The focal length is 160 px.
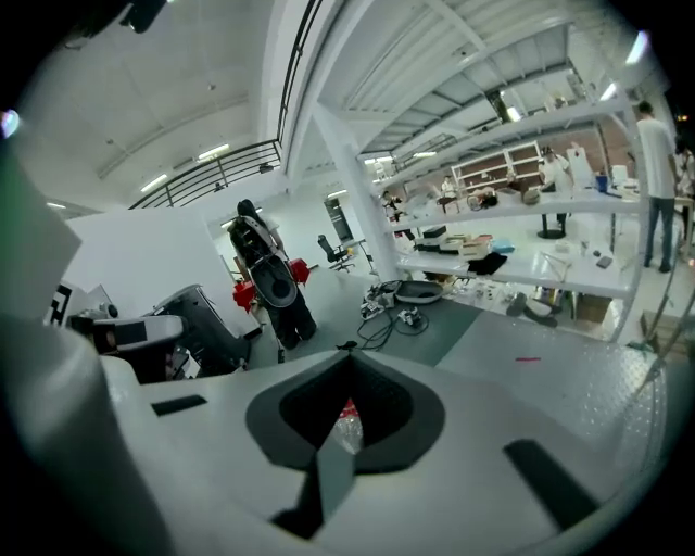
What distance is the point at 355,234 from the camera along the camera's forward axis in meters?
7.38

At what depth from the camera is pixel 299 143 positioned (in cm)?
215.6

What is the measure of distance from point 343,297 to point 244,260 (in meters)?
1.43

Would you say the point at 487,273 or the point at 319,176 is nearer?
the point at 487,273

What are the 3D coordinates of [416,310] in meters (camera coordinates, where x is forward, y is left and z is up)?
(1.260, -0.544, -0.299)

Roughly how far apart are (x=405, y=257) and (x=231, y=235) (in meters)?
1.77

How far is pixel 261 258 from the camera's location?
4.163ft

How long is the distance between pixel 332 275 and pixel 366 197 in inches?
89.50

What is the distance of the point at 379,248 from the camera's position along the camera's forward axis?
1.75m

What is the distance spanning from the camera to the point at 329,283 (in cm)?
316.0

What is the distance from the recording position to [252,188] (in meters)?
3.38

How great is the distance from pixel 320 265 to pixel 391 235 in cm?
394.4

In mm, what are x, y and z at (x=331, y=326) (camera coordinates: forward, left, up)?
(1746, 194, -584)

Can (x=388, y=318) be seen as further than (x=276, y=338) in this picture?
No

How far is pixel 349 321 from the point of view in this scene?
1692 mm

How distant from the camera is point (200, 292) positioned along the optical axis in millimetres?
1457

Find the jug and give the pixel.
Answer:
(345, 427)

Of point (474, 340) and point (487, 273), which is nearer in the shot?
point (474, 340)
